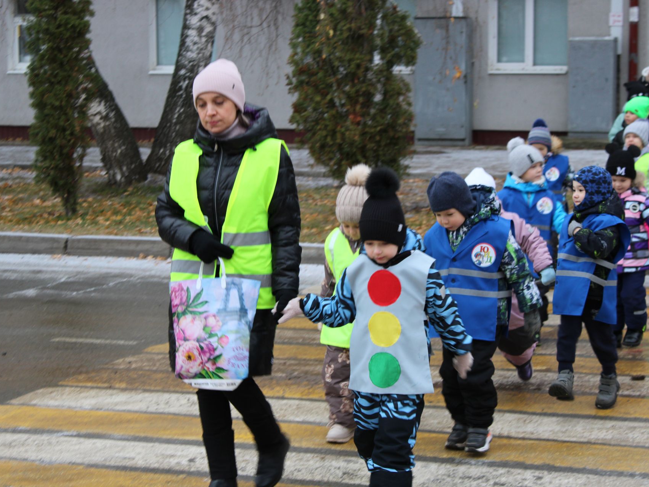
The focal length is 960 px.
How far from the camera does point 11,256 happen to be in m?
12.0

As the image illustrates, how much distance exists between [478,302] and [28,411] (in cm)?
282

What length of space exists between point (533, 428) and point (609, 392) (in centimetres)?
66

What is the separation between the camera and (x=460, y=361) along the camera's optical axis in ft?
13.6

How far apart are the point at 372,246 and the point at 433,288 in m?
0.32

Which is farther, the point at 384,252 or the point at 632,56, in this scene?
the point at 632,56

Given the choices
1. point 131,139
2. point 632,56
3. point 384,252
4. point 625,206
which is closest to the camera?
point 384,252

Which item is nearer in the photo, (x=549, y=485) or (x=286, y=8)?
(x=549, y=485)

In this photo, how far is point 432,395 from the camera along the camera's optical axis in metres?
6.04

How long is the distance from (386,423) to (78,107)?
1035cm

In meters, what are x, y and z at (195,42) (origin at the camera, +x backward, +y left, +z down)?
(-14.74, 1.98, -3.09)

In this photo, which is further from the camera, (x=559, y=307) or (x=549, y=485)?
(x=559, y=307)

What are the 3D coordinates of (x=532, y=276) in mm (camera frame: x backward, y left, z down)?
(-5525, -1203, 190)

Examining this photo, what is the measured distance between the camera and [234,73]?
13.5 feet

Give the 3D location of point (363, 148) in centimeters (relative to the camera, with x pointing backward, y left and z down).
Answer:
(-1215, -49, -120)

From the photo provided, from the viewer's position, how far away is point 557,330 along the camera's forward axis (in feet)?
25.5

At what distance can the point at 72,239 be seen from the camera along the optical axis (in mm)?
12071

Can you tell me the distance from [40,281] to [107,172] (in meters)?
4.82

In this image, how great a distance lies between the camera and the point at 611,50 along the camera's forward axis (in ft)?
59.2

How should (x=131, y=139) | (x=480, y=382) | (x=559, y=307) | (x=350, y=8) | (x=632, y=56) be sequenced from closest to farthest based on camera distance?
1. (x=480, y=382)
2. (x=559, y=307)
3. (x=350, y=8)
4. (x=131, y=139)
5. (x=632, y=56)

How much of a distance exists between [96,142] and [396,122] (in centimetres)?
563

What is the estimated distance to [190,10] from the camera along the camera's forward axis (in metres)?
14.6

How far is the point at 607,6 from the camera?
1836 centimetres
